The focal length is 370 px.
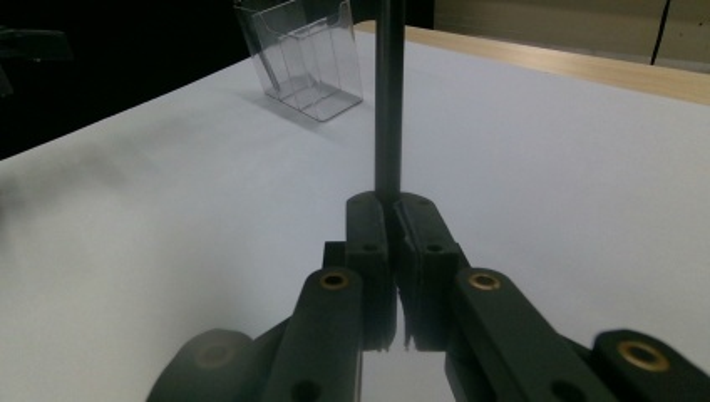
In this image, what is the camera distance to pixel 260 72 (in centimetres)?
41.3

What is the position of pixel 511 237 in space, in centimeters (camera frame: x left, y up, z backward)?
(-9.7, -2.3, -22.5)

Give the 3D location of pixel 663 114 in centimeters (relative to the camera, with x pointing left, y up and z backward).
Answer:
(-24.6, 6.8, -28.7)

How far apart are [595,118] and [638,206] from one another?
0.11 metres

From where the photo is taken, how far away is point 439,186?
0.27 metres

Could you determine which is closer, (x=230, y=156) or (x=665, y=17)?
(x=230, y=156)

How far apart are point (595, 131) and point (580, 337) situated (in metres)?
0.18

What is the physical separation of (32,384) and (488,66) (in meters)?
0.46

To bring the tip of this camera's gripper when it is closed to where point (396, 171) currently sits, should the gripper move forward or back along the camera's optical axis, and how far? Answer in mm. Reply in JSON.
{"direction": "back", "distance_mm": 27}

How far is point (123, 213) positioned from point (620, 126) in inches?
16.41

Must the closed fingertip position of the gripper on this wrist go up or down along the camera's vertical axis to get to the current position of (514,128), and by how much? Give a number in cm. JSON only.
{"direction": "up", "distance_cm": 6.8}

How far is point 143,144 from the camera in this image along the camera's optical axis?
40.0 centimetres

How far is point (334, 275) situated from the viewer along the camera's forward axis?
6.8cm

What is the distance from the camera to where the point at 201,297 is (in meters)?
0.23

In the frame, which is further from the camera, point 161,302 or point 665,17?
point 665,17

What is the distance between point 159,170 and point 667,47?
1.49 m

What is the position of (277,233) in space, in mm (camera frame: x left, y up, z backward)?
(55, -24, -262)

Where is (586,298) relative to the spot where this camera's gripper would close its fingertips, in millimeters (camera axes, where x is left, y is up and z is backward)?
(-112, -45, -75)

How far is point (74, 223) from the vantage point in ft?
1.03

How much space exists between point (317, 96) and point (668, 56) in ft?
4.46

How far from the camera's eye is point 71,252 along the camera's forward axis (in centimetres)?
28.7

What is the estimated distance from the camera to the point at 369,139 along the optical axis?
332 millimetres

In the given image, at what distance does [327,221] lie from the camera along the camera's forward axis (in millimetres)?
262

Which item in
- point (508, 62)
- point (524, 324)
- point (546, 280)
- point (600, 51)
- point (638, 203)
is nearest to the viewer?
point (524, 324)

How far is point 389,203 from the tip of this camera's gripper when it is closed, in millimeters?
28

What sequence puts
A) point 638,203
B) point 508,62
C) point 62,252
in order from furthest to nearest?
point 508,62
point 62,252
point 638,203
